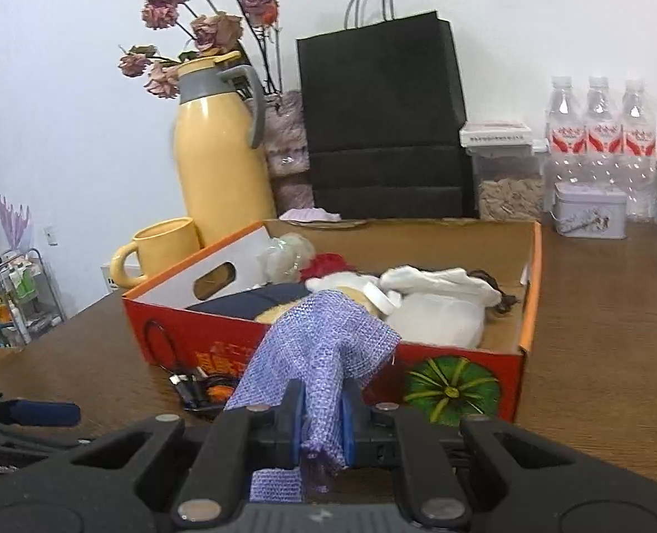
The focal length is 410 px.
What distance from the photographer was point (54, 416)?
24.1 cm

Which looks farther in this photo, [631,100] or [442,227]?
[631,100]

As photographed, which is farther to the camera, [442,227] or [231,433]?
[442,227]

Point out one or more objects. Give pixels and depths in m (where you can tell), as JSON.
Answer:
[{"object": "red box", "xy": [459, 372], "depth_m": 0.204}, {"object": "purple cloth", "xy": [319, 350]}]

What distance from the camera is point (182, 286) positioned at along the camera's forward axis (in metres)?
0.399

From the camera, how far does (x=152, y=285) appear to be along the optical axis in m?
0.369

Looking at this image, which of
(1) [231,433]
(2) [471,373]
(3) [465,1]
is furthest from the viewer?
(3) [465,1]

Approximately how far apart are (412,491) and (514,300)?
33.7 centimetres

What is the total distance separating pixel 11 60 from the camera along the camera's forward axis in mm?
1199

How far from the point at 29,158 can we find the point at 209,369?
1613 mm

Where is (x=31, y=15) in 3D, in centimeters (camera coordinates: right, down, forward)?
(-111.1, -97.3, 104.9)

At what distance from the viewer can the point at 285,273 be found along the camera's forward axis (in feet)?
1.526

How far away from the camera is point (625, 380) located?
0.778 ft

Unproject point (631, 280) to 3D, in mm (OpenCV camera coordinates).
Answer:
(329, 11, 365)

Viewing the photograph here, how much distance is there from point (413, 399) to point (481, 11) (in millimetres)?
625

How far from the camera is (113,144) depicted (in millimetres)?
1063

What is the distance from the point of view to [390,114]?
1.938 feet

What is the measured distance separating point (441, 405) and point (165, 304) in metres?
0.276
